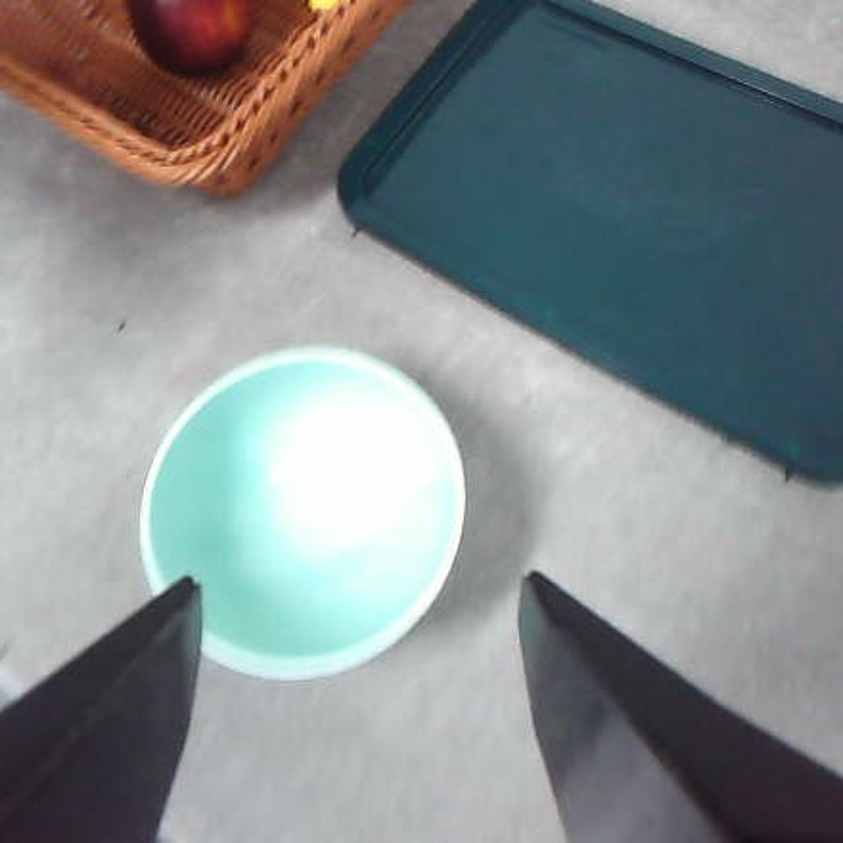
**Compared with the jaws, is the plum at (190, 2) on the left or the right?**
left

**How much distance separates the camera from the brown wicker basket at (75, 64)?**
47.8 cm

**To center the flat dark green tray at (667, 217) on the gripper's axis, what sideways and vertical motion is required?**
right 13.7 cm, up 0.7 cm

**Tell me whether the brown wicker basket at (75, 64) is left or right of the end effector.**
left

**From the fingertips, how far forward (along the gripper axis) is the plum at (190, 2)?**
35.5 cm

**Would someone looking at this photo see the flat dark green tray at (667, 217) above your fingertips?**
yes

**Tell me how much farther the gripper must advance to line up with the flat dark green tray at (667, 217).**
28.1 cm

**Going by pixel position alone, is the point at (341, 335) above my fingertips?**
yes

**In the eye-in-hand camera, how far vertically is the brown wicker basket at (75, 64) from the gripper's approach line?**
up 7.0 cm

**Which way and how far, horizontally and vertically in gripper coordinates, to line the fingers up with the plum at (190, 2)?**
left 8.0 cm, up 9.8 cm

